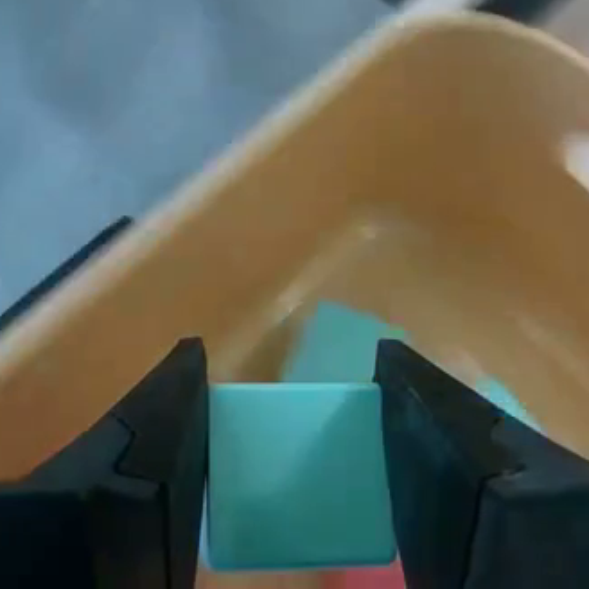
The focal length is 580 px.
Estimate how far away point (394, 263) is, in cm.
19.1
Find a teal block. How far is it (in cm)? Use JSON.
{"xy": [297, 473], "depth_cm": 9.1}
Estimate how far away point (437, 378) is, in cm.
8.8
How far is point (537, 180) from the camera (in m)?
0.157
